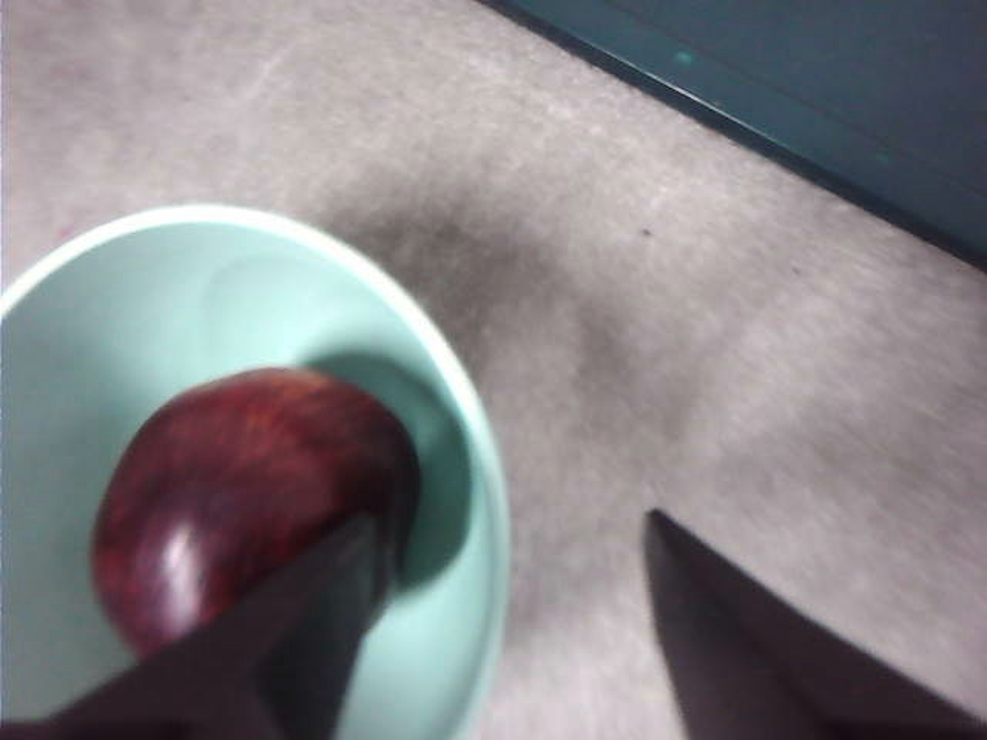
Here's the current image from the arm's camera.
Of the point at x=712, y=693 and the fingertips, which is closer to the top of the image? the fingertips
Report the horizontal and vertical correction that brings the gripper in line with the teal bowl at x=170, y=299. 76 mm left; 30 mm up
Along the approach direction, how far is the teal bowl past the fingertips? 49 mm
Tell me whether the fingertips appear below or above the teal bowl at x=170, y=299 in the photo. below
